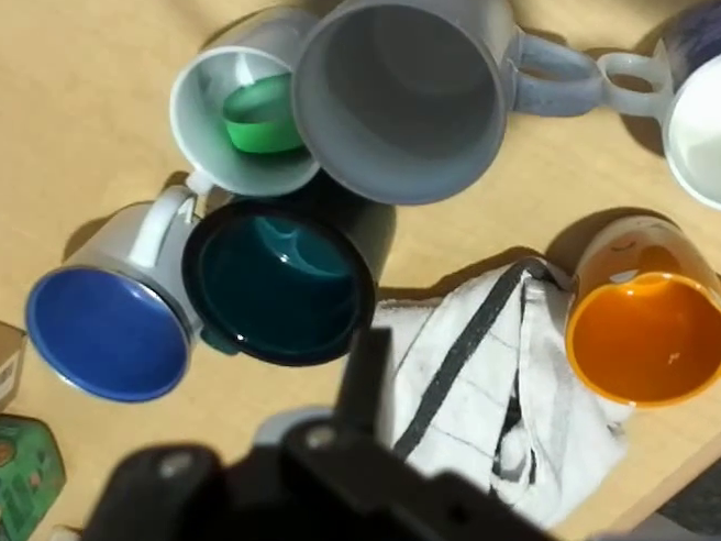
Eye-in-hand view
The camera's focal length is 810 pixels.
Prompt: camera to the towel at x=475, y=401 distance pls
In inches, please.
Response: 18.9 in

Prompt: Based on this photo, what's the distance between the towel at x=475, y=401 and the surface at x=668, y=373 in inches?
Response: 4.5 in

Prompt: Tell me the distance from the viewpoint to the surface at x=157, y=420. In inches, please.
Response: 25.0 in

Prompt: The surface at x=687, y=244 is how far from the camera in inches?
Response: 16.7 in

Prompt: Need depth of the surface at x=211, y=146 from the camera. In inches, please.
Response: 16.5 in

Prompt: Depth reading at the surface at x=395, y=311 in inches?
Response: 19.2 in

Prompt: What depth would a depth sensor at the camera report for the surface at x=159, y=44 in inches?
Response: 18.7 in

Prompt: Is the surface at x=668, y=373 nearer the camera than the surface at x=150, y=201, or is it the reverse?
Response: the surface at x=668, y=373

